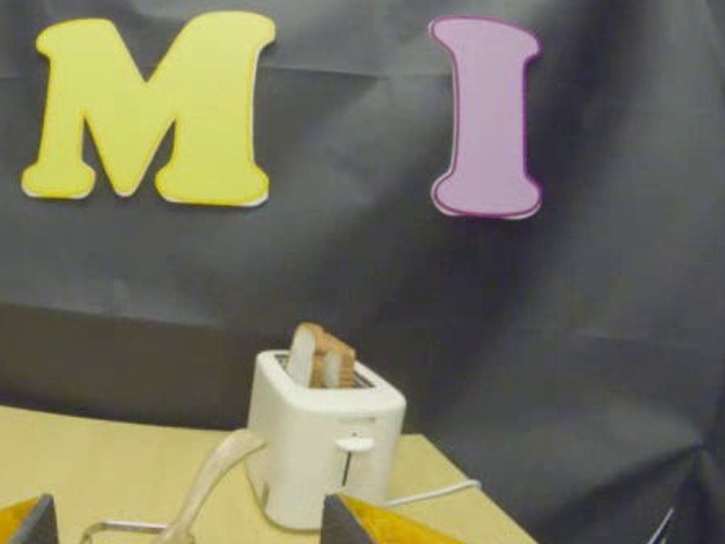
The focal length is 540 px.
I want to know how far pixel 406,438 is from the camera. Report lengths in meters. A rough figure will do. 0.75 meters
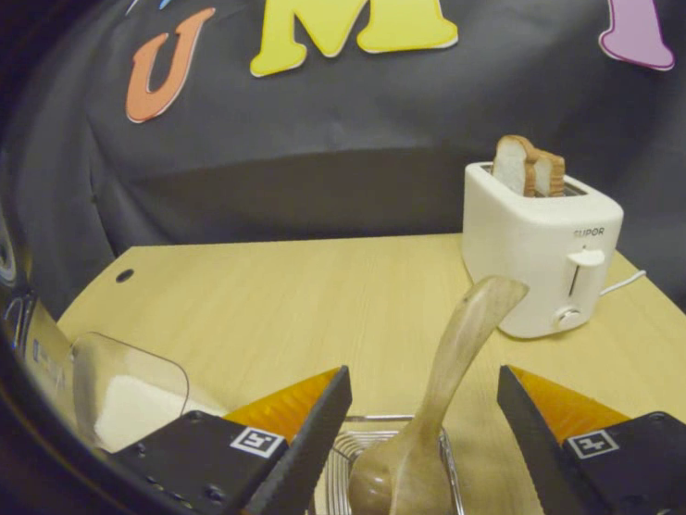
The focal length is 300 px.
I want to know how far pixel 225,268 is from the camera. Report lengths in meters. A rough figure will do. 0.53 meters
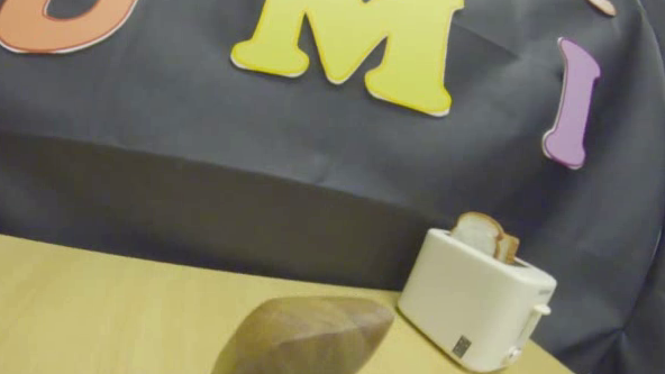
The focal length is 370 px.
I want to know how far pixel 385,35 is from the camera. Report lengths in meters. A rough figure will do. 0.56 meters
